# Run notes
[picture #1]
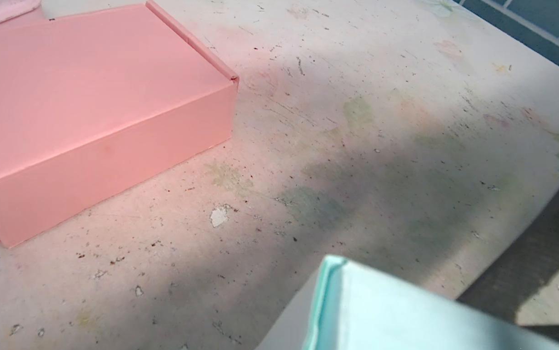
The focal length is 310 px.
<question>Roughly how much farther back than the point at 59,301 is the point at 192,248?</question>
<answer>approx. 36 millimetres</answer>
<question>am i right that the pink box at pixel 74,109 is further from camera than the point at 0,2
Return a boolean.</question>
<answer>false</answer>
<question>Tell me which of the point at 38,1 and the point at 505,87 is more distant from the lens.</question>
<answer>the point at 505,87</answer>
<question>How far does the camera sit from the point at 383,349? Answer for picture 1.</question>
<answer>approx. 61 millimetres</answer>
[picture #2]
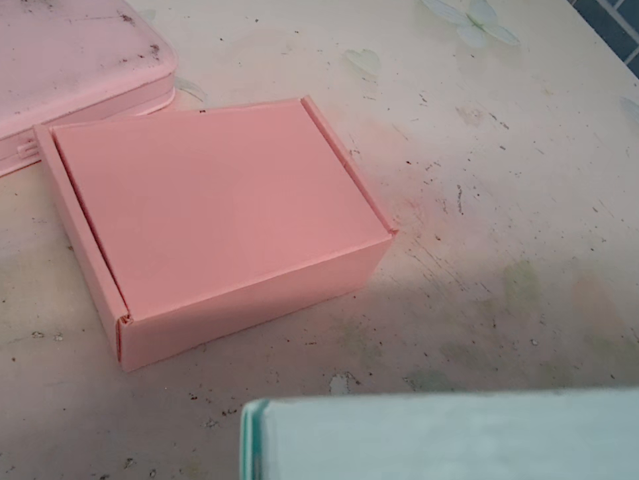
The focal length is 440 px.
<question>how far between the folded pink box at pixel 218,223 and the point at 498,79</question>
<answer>approx. 389 millimetres</answer>
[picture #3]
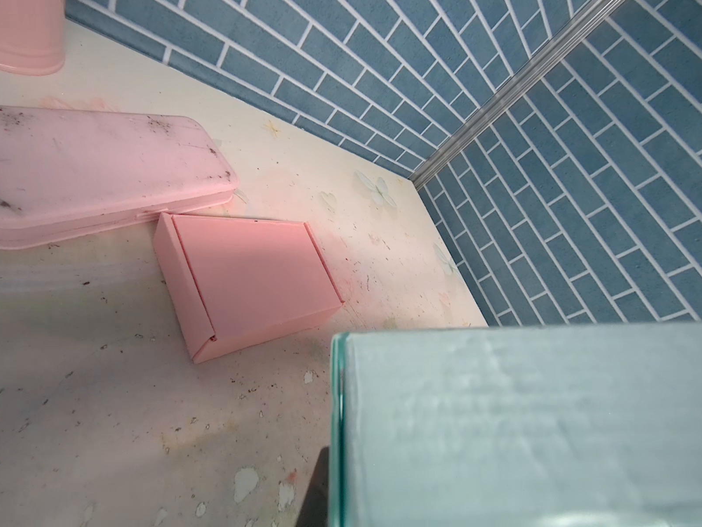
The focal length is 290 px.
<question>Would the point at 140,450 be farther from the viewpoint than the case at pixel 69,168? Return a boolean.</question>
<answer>false</answer>
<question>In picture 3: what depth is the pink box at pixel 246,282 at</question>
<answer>approx. 247 millimetres</answer>
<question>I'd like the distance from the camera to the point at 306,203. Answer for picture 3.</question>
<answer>approx. 447 millimetres</answer>
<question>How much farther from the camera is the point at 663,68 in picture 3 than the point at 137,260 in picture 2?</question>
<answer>405 millimetres</answer>
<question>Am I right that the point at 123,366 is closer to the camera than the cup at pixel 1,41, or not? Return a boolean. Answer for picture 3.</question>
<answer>true</answer>
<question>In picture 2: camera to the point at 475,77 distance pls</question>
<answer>approx. 487 millimetres</answer>
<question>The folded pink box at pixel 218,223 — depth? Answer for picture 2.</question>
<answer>approx. 209 millimetres</answer>
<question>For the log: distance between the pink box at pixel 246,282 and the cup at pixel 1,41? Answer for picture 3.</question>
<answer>approx. 259 millimetres</answer>
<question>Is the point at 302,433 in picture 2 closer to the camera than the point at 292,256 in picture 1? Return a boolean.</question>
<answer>true</answer>
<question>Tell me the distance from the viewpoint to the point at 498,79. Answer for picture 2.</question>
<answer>approx. 503 millimetres</answer>
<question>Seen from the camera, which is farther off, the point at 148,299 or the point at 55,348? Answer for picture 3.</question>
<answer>the point at 148,299</answer>
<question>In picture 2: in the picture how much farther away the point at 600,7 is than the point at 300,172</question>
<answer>approx. 490 millimetres</answer>
